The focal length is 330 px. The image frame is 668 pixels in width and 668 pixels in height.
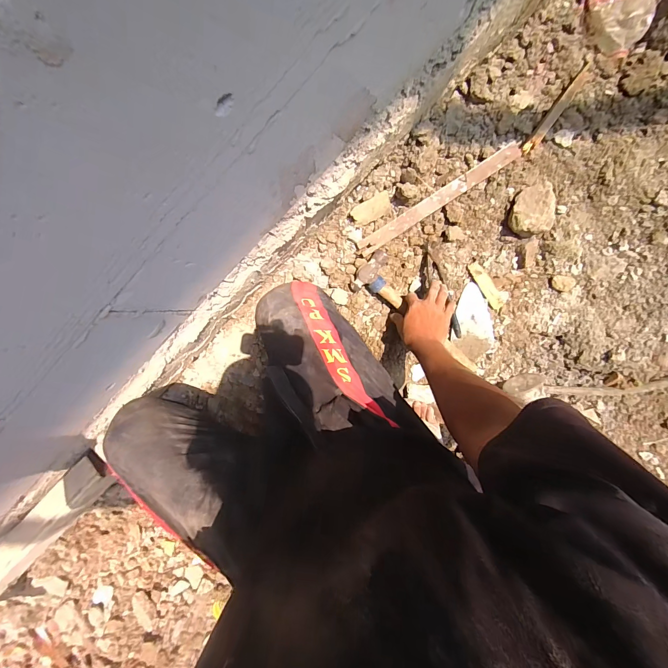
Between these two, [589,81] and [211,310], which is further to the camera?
[589,81]

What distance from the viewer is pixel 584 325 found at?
29.42 inches

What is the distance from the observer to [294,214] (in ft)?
1.746

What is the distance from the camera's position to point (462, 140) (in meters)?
0.669

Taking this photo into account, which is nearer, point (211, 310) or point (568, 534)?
point (568, 534)

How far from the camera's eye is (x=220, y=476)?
0.492 m

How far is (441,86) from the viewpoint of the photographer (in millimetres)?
557

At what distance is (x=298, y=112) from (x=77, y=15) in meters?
0.217

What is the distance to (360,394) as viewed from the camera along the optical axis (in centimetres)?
49.8

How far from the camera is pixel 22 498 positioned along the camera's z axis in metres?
0.603

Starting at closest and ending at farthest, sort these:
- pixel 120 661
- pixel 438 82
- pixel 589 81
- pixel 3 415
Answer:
pixel 3 415 < pixel 438 82 < pixel 589 81 < pixel 120 661

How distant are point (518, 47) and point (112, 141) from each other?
798mm

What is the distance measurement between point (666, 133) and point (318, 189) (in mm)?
711

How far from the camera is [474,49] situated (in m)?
0.539

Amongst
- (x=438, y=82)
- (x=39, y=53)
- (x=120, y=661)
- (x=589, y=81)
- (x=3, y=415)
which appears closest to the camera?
(x=39, y=53)

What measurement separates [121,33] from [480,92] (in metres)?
0.657

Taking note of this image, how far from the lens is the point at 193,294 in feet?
1.629

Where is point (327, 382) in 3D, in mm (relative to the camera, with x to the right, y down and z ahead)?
(-9, 72, 502)

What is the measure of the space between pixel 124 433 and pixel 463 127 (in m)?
0.808

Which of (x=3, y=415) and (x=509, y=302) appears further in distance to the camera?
(x=509, y=302)

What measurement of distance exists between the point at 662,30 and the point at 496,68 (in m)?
0.306

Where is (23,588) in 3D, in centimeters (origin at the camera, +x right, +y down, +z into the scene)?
(-77.1, 63.2, 83.1)

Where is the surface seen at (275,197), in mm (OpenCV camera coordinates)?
(-80, -187, 457)
